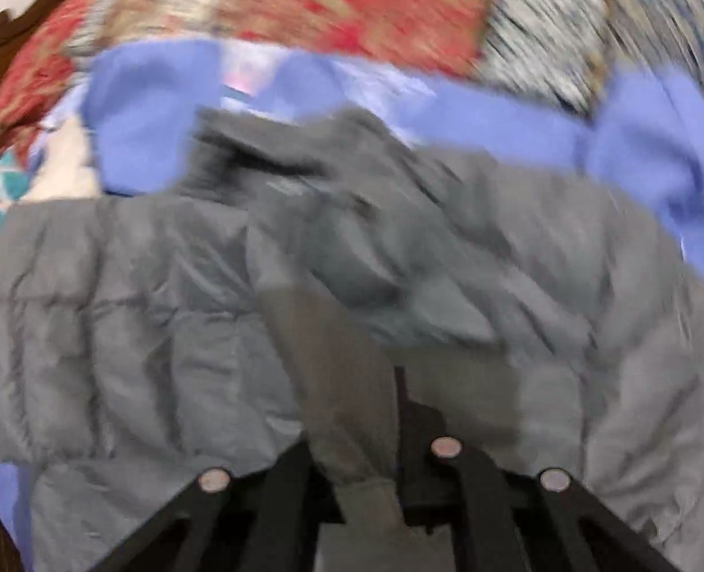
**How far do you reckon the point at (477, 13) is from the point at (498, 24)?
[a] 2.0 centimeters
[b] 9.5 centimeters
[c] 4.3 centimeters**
a

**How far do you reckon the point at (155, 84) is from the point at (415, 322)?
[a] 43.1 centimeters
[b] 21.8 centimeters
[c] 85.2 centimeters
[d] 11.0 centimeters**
a

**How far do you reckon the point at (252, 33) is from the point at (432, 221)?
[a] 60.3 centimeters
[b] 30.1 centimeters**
b

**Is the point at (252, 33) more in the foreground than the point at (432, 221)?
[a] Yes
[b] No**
b

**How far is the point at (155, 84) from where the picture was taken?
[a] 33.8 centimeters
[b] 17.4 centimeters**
a

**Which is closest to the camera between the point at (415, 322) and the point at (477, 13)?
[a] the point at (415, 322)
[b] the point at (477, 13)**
a

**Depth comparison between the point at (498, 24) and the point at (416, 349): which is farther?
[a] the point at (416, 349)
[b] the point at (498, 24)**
b

